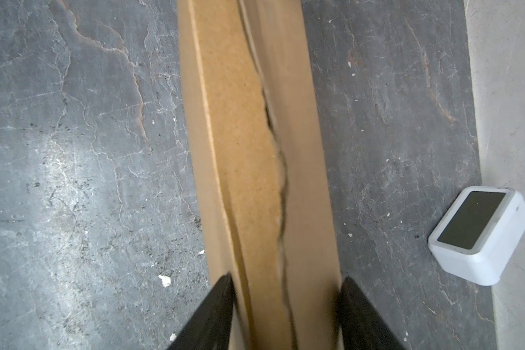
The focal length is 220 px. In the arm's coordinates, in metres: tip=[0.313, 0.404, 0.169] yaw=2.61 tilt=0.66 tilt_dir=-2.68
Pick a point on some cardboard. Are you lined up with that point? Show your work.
Cardboard: pixel (236, 167)
Going straight down, the gripper lands at: (284, 287)
Error right in the picture ~ -0.023 m
Error up in the picture ~ 0.047 m
Picture right, in the arm's axes = (cos(yaw), sin(yaw)) = (cos(2.61), sin(2.61)) = (-0.862, 0.507)
Picture up, in the arm's axes = (-sin(yaw), cos(yaw)) = (-0.507, -0.862)
Move = error right * picture right + error up * picture up = -0.023 * (-0.862, 0.507) + 0.047 * (-0.507, -0.862) = (-0.004, -0.052) m
Target = tip + move = (0.313, 0.404) + (-0.004, -0.052) = (0.309, 0.352) m
Length of the move = sqrt((-0.004)**2 + (-0.052)**2) = 0.052 m
Lined up (within 0.02 m)? 0.052 >= 0.02, so no
